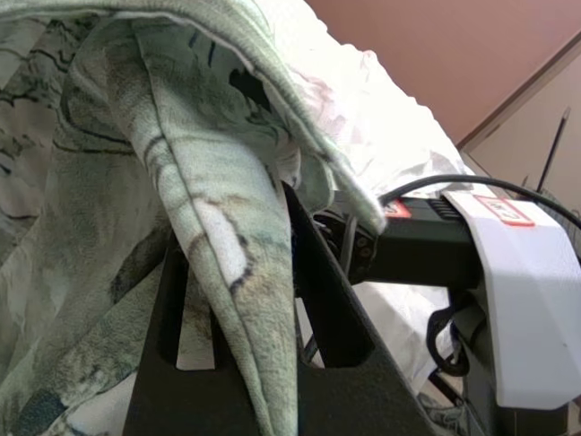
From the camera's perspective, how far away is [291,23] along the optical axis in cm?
153.2

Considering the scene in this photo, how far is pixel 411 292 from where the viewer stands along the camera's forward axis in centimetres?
126.8

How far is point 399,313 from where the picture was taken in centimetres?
122.8

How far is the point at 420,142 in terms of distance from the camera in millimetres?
1511

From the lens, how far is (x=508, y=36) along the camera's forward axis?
10.049ft

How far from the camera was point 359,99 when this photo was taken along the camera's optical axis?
4.810 ft

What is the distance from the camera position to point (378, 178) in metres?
1.368

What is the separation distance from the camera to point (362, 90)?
1546mm

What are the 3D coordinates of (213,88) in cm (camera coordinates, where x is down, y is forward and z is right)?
(-2.6, 11.6, -1.6)

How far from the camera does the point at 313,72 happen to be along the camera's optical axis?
1.399 meters
